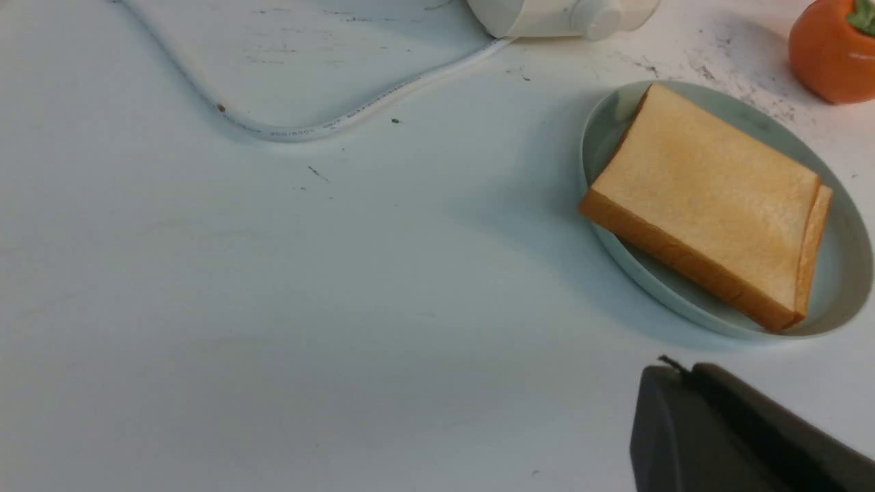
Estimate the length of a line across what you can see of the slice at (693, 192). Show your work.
True span ≈ 11.6 cm
Opposite edges: (617, 147), (813, 264)
Span in the image = √((813 - 617)² + (264 - 147)²) = 228 px
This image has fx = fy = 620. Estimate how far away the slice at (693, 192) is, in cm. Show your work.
Distance = focal length × true span / span in the image = 620 × 11.6 / 228 = 31.5 cm
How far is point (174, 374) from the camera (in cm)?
23.4
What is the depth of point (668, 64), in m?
0.442
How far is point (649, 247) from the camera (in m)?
0.309
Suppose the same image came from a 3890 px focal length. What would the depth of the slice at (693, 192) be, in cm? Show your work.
Distance = focal length × true span / span in the image = 3890 × 11.6 / 228 = 197.9 cm
